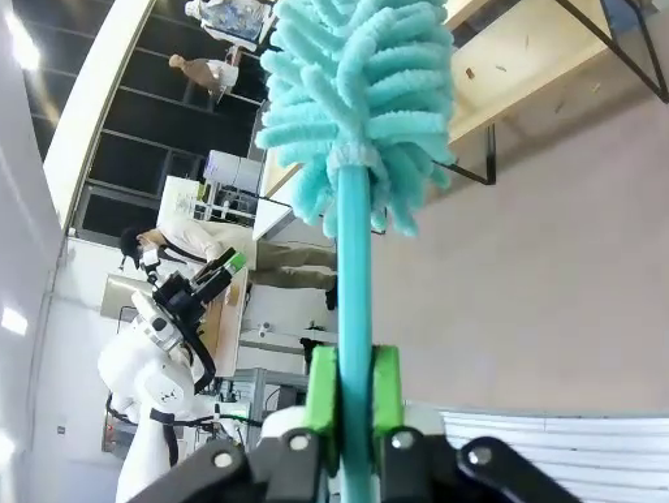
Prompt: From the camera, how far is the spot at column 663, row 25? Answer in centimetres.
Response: 54.1

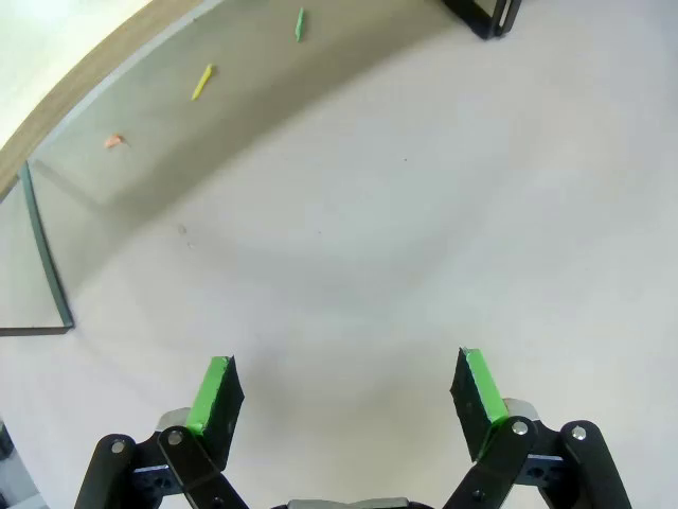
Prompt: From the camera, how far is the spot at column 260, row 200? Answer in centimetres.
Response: 24.9

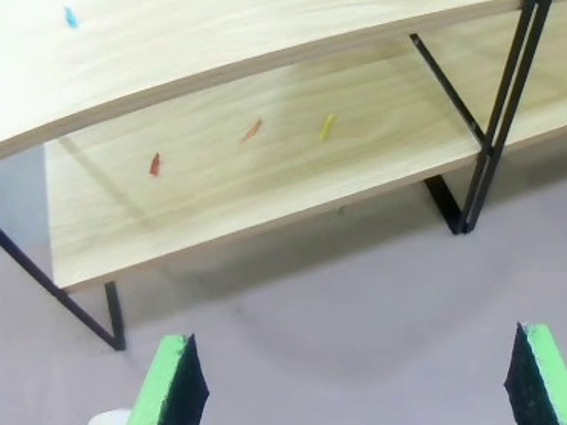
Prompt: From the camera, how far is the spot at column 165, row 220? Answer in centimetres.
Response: 47.7

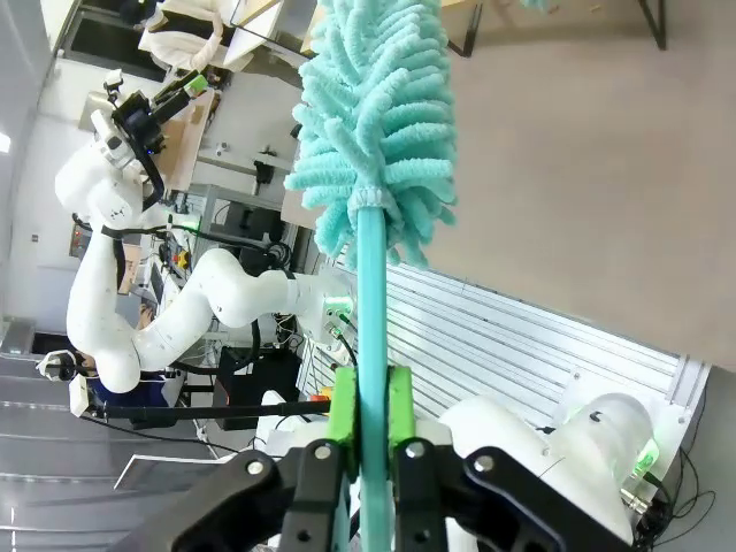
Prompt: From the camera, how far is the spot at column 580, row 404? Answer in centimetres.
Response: 63.4

